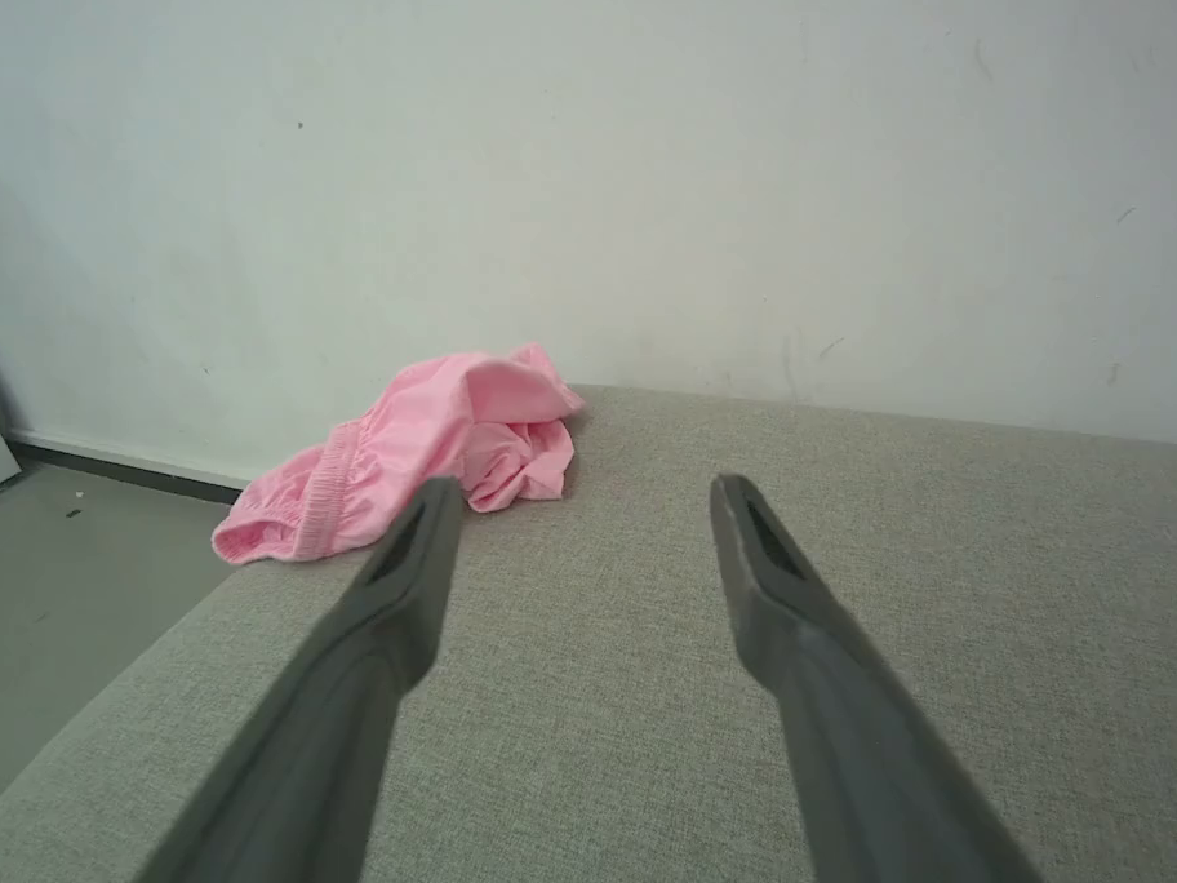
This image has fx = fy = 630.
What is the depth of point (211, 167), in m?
0.710
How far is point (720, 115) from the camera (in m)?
0.514
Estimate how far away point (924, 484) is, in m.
0.364
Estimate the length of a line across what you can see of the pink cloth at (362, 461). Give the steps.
Real size ≈ 23.4 cm
Edge pixels: (243, 492), (581, 407)
Apparent size = √((581 - 243)² + (492 - 407)²) = 349 px
